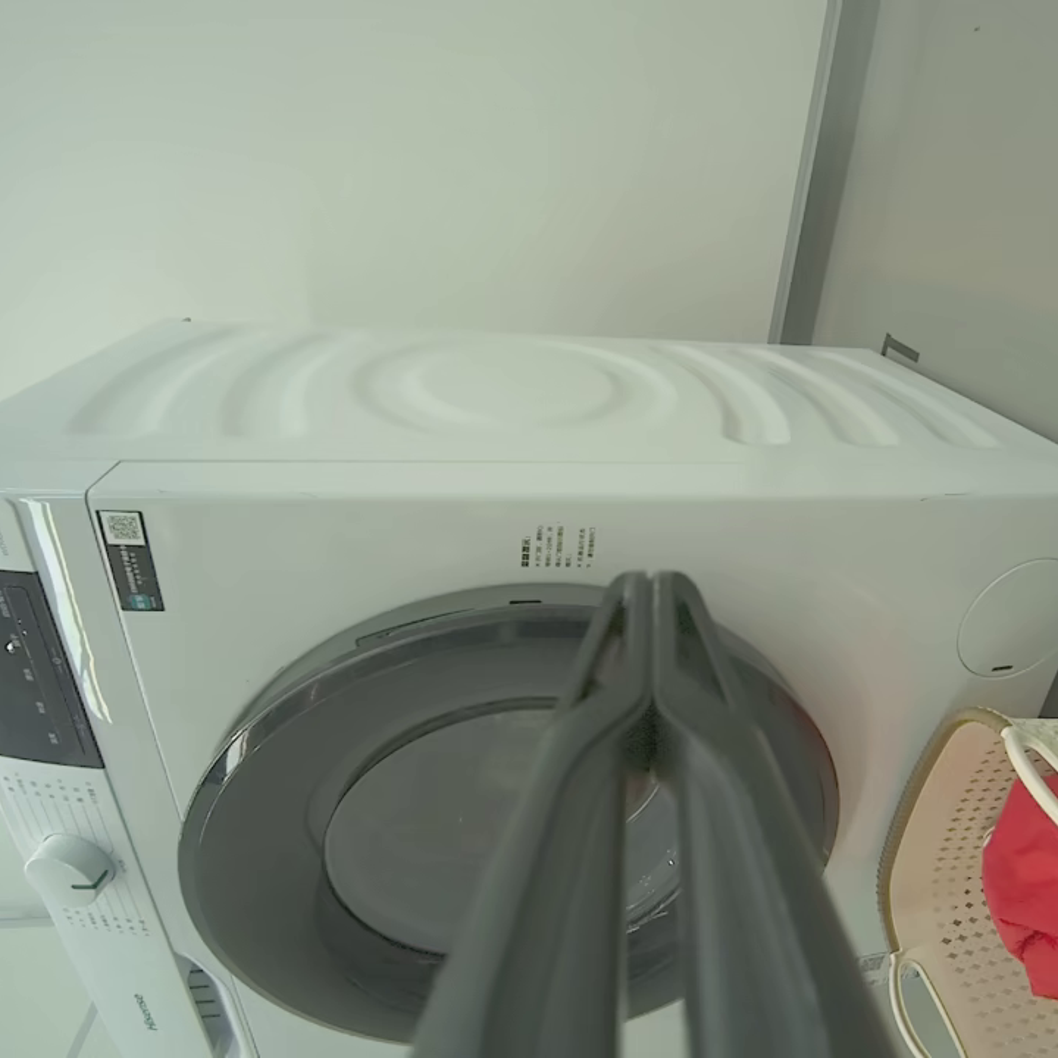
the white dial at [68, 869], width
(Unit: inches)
1.8 inches
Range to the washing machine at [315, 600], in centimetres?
38.5 centimetres
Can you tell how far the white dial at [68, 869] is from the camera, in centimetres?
43.6 centimetres
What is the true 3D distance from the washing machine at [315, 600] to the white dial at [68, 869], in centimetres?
25.4 centimetres
